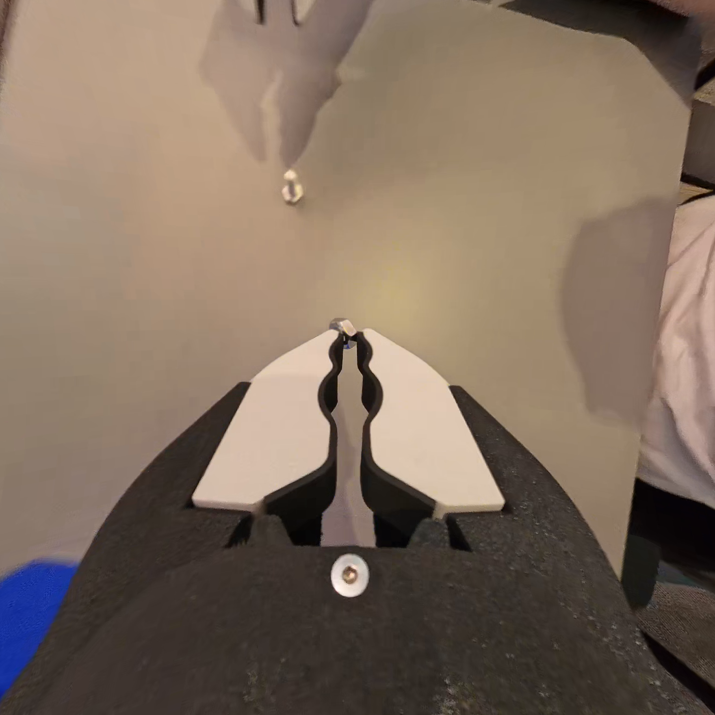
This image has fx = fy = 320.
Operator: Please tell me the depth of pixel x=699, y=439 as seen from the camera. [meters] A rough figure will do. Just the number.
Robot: 0.29
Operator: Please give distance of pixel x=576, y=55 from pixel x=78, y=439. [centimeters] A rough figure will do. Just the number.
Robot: 53
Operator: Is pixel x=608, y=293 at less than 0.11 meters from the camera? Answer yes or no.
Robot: No.
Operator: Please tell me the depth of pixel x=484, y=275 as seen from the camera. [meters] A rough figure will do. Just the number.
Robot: 0.27
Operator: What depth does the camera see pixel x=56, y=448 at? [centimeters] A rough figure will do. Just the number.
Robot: 25
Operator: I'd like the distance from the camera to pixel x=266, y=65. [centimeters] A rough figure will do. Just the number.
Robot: 26
